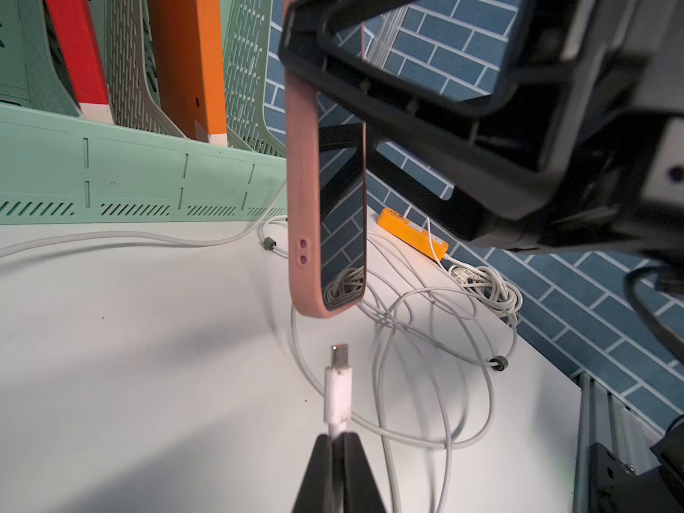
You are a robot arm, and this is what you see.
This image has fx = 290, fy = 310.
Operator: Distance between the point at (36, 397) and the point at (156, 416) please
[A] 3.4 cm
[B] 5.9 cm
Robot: [B] 5.9 cm
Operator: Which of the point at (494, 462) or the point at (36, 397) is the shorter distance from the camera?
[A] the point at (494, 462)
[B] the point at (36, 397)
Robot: [B] the point at (36, 397)
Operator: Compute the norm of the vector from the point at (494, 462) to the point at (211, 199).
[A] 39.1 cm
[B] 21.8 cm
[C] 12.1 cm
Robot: [A] 39.1 cm
